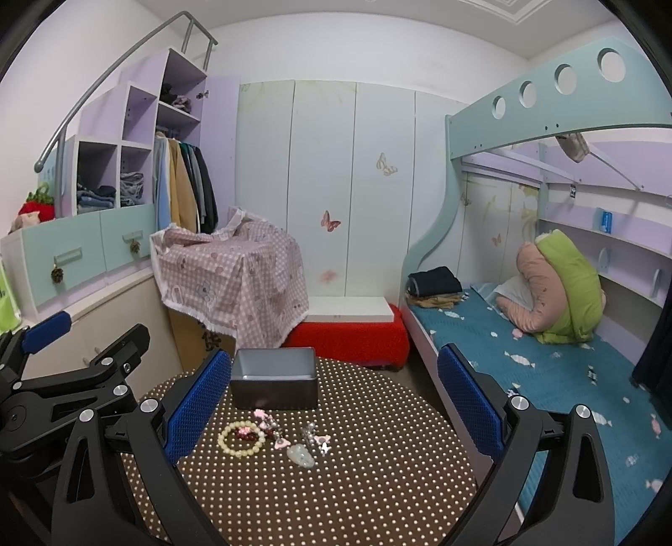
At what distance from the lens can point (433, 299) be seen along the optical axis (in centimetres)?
146.2

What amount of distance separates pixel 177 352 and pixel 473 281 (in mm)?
1961

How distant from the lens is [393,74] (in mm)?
1318

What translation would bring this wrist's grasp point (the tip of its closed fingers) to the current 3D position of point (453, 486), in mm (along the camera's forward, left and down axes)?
(101, -159, 234)

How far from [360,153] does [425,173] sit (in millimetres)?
443

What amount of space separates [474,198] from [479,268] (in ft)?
1.68

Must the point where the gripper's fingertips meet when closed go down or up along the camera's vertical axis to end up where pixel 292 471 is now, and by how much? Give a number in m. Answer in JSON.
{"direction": "down", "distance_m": 0.219}

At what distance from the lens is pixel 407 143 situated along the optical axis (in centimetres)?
147.2

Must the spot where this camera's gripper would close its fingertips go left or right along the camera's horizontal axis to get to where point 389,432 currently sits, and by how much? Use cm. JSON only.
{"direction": "right", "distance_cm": 8.8}

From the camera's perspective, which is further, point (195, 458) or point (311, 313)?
point (311, 313)

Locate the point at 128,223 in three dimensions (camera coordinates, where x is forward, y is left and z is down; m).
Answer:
(0.842, 0.865, -0.240)

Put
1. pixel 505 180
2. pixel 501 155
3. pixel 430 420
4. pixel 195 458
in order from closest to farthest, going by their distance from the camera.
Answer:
pixel 195 458, pixel 430 420, pixel 501 155, pixel 505 180

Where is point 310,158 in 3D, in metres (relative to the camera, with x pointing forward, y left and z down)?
(1.512, 0.134, -0.768)

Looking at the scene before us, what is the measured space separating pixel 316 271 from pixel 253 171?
2.583 feet

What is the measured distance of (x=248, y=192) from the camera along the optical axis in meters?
1.57

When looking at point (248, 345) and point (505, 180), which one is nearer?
point (248, 345)

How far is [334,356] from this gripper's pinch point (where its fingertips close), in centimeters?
143.3

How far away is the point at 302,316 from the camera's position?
4.799ft

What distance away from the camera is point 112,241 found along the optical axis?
0.75m

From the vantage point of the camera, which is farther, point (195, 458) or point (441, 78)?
point (441, 78)

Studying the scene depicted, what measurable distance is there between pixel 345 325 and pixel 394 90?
5.105 feet

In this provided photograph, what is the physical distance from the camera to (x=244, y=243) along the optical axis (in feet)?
3.93

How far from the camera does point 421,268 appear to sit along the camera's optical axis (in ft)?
5.60

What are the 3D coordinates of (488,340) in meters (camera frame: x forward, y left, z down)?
(1.097, -0.779, 0.303)

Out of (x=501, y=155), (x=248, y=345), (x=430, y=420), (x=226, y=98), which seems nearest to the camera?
(x=430, y=420)

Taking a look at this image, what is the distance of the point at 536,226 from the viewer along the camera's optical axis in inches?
62.09

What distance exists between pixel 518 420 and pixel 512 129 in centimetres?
121.0
